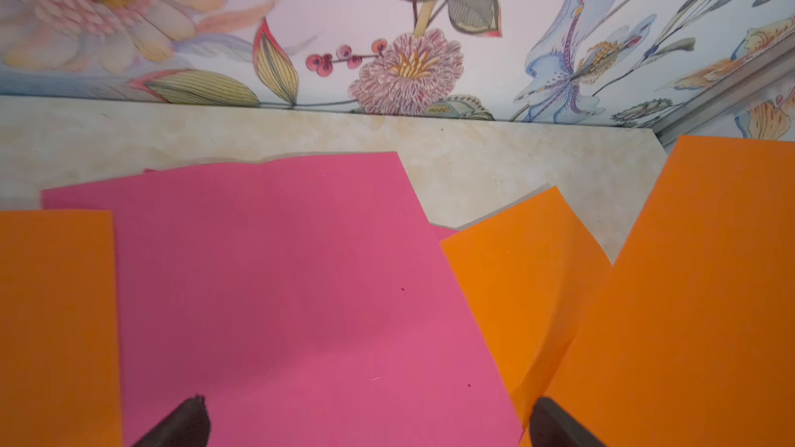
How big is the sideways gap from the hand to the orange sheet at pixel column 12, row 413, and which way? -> Left: 0.135 m
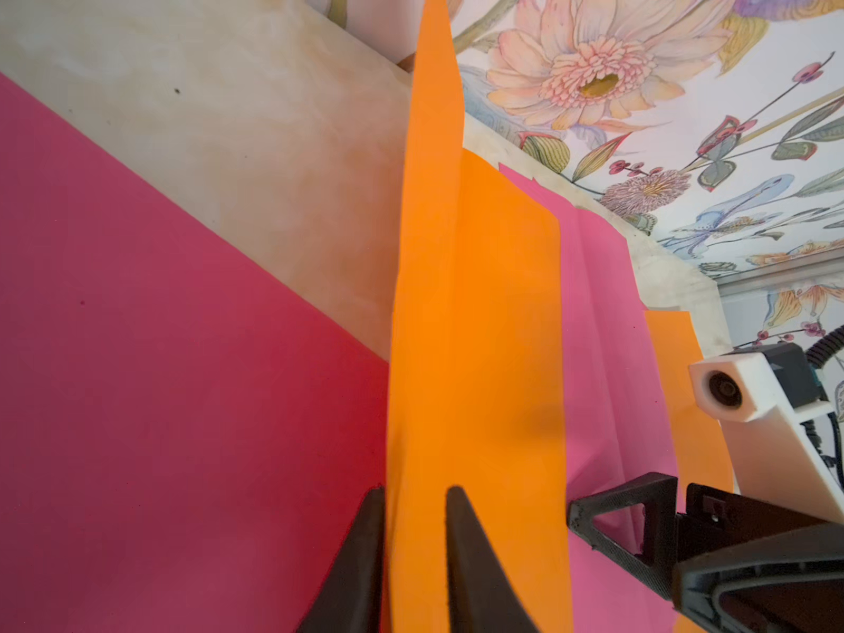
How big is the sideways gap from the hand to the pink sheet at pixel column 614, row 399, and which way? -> Right: 0.153 m
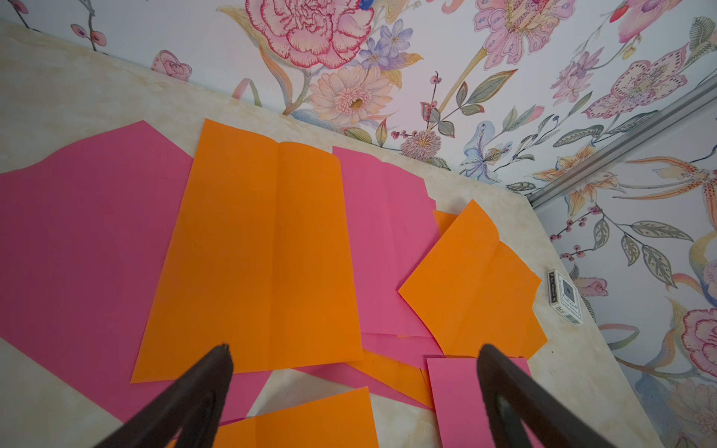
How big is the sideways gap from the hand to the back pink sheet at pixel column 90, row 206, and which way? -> Left: 0.257 m
